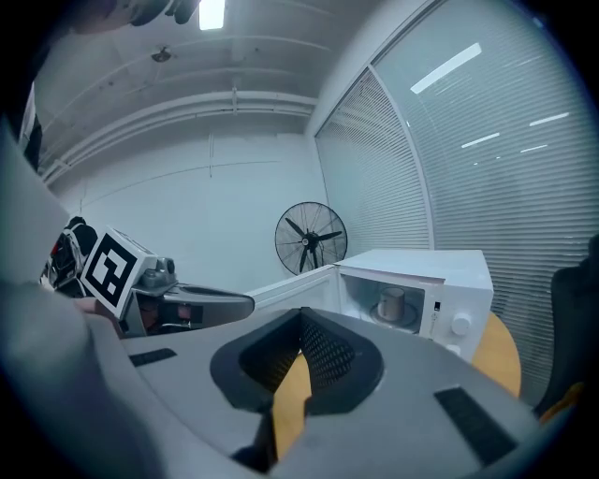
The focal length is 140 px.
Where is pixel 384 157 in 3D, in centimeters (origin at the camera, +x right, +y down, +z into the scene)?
(60.2, -58.0, 84.3)

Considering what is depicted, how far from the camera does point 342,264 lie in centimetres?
47.2

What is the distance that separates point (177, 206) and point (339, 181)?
1853mm

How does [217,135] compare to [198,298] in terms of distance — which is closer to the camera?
[198,298]

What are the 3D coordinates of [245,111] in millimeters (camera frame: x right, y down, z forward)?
(-658, -1540, 1309)

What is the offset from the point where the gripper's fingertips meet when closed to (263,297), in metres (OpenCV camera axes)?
(-0.083, 0.092, 0.224)

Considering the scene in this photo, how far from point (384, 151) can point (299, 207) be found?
882 mm

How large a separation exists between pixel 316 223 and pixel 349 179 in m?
0.524

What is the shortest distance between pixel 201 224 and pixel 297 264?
1.170m

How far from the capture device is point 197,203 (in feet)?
4.604

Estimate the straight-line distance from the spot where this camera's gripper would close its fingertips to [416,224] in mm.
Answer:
967

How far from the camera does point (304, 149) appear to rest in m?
1.805

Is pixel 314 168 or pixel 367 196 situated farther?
pixel 314 168

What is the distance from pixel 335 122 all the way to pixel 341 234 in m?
1.176

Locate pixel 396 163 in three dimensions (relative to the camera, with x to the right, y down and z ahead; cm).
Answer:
(64.1, -50.2, 76.9)

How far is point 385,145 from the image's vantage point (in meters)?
0.806

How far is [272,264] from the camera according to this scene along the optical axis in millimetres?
1615

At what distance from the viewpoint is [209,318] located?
0.124 m

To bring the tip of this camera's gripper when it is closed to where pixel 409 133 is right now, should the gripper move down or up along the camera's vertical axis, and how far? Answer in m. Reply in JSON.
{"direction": "up", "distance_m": 0.693}

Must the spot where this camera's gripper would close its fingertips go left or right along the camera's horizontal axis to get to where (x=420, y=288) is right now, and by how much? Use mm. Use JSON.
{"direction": "right", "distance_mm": 278}

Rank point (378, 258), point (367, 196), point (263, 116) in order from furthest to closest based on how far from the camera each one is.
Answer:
point (263, 116)
point (367, 196)
point (378, 258)

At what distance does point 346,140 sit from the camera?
114.2cm

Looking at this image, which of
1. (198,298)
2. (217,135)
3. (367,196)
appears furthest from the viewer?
(217,135)

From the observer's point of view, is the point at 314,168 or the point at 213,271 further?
the point at 314,168

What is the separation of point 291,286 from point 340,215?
123.3cm

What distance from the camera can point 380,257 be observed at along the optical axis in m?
0.465

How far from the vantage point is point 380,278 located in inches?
13.58
